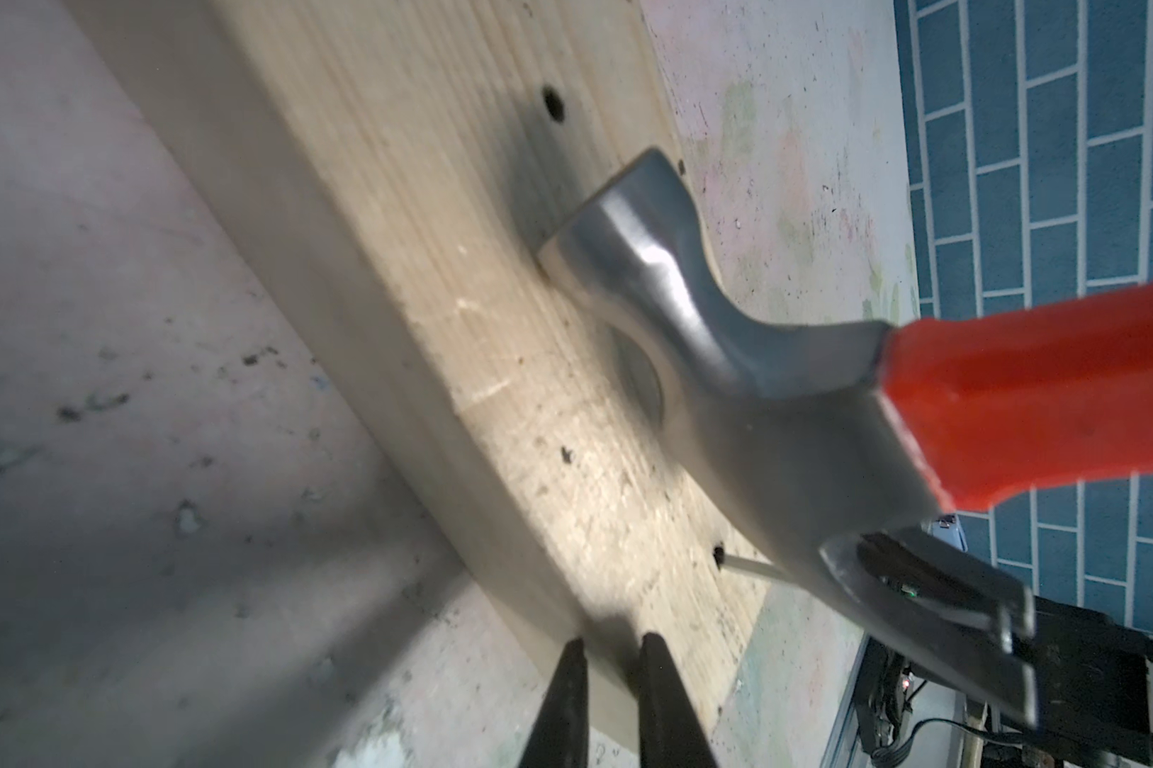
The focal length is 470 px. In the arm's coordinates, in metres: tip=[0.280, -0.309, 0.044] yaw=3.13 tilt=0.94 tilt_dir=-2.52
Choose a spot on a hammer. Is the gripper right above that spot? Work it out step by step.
Hammer: pixel (1022, 385)
Going straight down, the gripper lands at: (612, 643)
Offset right in the image ≈ 0.002 m
Offset up in the image ≈ 0.047 m
Image right, in the arm's axes = (cos(yaw), sin(yaw)) = (cos(3.13), sin(3.13)) = (-1.000, 0.012)
Image up, in the arm's axes = (-sin(yaw), cos(yaw)) = (-0.012, -1.000)
Move = offset right × image right + offset up × image up = 0.002 × (-1.000, 0.012) + 0.047 × (-0.012, -1.000) = (-0.003, -0.047) m
New position = tip + move = (0.280, -0.309) + (-0.003, -0.047) = (0.277, -0.356) m
Length of the move = √((-0.003)² + (-0.047)²) = 0.047 m
Lined up (within 0.02 m)? 0.047 ≥ 0.02, so no
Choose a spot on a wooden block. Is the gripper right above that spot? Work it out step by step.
Wooden block: pixel (394, 87)
Going straight down, the gripper lands at: (612, 643)
Offset right in the image ≈ -0.045 m
Offset up in the image ≈ 0.084 m
Image right, in the arm's axes = (cos(yaw), sin(yaw)) = (cos(3.13), sin(3.13)) = (-1.000, 0.012)
Image up, in the arm's axes = (-sin(yaw), cos(yaw)) = (-0.012, -1.000)
Move = offset right × image right + offset up × image up = -0.045 × (-1.000, 0.012) + 0.084 × (-0.012, -1.000) = (0.044, -0.085) m
New position = tip + move = (0.280, -0.309) + (0.044, -0.085) = (0.324, -0.394) m
Length of the move = √(0.044² + (-0.085)²) = 0.096 m
Lined up (within 0.02 m)? 0.096 ≥ 0.02, so no
